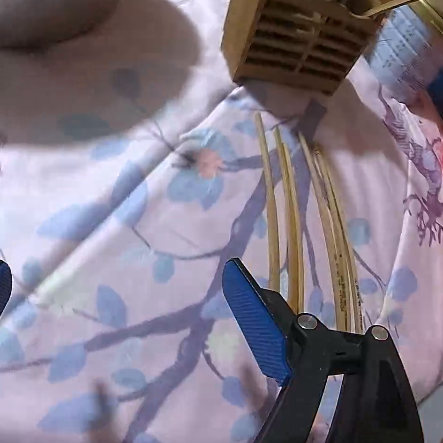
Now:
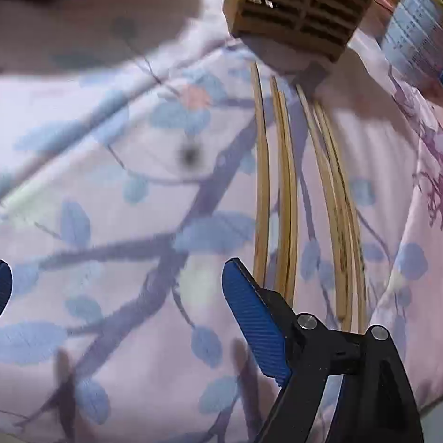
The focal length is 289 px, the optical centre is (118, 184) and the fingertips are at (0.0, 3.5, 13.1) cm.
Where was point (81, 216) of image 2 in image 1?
[116, 299]
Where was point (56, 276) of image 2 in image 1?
[101, 355]
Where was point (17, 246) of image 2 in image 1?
[60, 333]
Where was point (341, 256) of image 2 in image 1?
[341, 297]
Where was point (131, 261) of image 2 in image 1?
[167, 334]
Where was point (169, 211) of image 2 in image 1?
[195, 285]
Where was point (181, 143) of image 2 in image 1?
[199, 215]
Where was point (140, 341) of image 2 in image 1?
[181, 397]
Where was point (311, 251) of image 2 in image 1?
[316, 298]
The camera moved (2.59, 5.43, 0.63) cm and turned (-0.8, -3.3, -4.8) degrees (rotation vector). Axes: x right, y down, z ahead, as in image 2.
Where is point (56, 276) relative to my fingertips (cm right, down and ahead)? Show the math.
In image 1: (101, 355)
Lens distortion: too large to triangulate
Estimated depth ≈ 16.1 cm
Right of the camera ≈ -3.7 cm
Down from the camera ≈ 5.4 cm
Offset = (right, down, depth) - fingertips = (-3.7, 5.4, 16.1) - (0.0, 3.5, 13.1) = (-3.7, 1.9, 3.0) cm
Between the fingers? no
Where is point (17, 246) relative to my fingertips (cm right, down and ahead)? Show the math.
In image 1: (60, 333)
Lens distortion: too large to triangulate
Estimated depth ≈ 16.8 cm
Right of the camera ≈ -6.3 cm
Down from the camera ≈ 3.8 cm
Offset = (right, down, depth) - fingertips = (-6.3, 3.8, 16.8) - (0.0, 3.5, 13.1) = (-6.3, 0.3, 3.7) cm
Between the fingers? no
